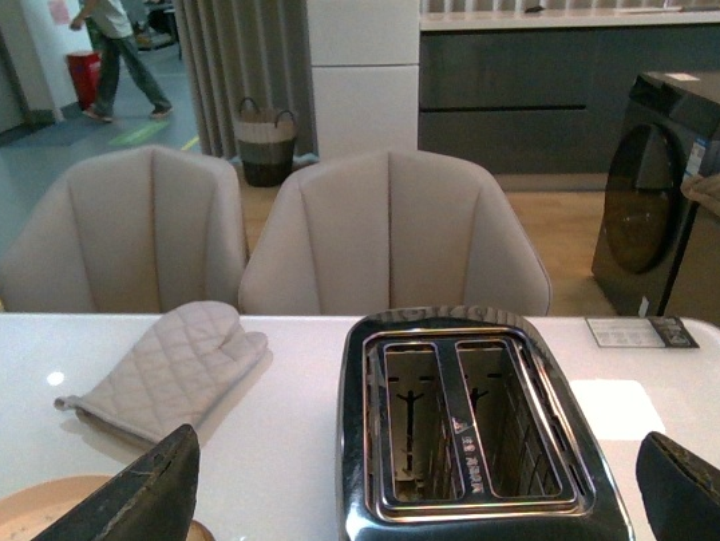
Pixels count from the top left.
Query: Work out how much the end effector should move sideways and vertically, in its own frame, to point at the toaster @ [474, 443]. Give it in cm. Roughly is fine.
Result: Shift 5 centimeters right and 15 centimeters down.
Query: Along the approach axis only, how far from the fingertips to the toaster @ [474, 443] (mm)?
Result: The toaster @ [474, 443] is 163 millimeters ahead.
